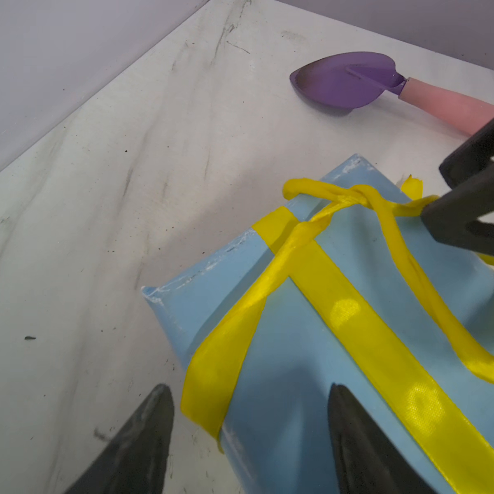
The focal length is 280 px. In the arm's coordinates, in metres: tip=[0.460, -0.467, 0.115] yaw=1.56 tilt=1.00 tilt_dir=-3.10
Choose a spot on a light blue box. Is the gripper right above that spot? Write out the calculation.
Light blue box: pixel (275, 429)
Going straight down, the gripper lands at: (256, 401)
Offset right in the picture ~ 0.007 m
Offset up in the picture ~ -0.009 m
Picture right, in the arm's axes = (cos(yaw), sin(yaw)) = (cos(1.56), sin(1.56)) = (0.011, 1.000)
Picture up, in the arm's axes = (-sin(yaw), cos(yaw)) = (-1.000, 0.011)
Move = offset right * picture right + offset up * picture up = 0.007 * (0.011, 1.000) + (-0.009) * (-1.000, 0.011) = (0.009, 0.007) m
Goal = tip + move = (0.460, -0.467) + (0.009, 0.007) = (0.469, -0.460) m
Distance to move = sqrt(0.009**2 + 0.007**2) = 0.011 m
Lined up (within 0.02 m)? 0.011 < 0.02, so yes
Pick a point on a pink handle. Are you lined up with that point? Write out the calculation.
Pink handle: pixel (462, 110)
Going straight down, the gripper lands at: (256, 401)
Offset right in the picture ~ 0.173 m
Offset up in the picture ~ 0.205 m
Picture right, in the arm's axes = (cos(yaw), sin(yaw)) = (cos(1.56), sin(1.56)) = (0.011, 1.000)
Picture up, in the arm's axes = (-sin(yaw), cos(yaw)) = (-1.000, 0.011)
Move = offset right * picture right + offset up * picture up = 0.173 * (0.011, 1.000) + 0.205 * (-1.000, 0.011) = (-0.203, 0.175) m
Goal = tip + move = (0.460, -0.467) + (-0.203, 0.175) = (0.257, -0.292) m
Distance to move = sqrt((-0.203)**2 + 0.175**2) = 0.268 m
Lined up (within 0.02 m)? 0.268 >= 0.02, so no
